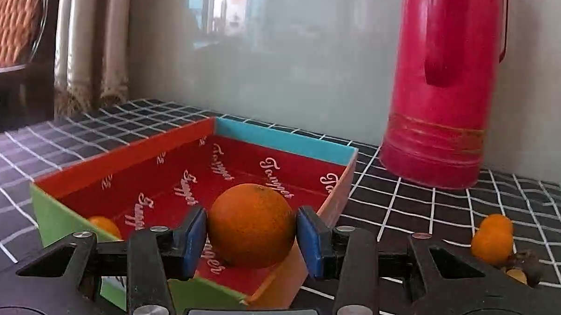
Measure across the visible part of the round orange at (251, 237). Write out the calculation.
True span ~ 3.3 cm
Edge pixels: (251, 183), (251, 269)
Span in the image = 269 - 183 = 86 px
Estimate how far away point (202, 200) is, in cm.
31.6
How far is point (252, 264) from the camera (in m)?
0.122
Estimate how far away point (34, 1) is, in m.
0.740
